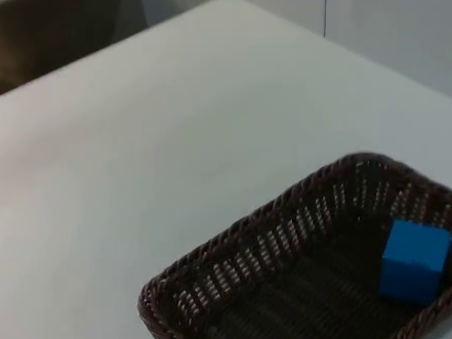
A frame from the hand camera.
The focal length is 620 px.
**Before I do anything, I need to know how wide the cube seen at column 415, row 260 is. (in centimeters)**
The width across the cube seen at column 415, row 260 works out to 5.2 cm.

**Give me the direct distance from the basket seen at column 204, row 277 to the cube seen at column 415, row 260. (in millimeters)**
The distance separating the basket seen at column 204, row 277 and the cube seen at column 415, row 260 is roughly 186 mm.

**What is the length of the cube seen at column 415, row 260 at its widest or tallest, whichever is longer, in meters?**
From one end to the other, the cube seen at column 415, row 260 is roughly 0.073 m.

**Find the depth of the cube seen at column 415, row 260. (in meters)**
The cube seen at column 415, row 260 appears at a camera distance of 0.540 m.

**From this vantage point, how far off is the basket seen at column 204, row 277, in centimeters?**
The basket seen at column 204, row 277 sits 55.9 cm from the camera.

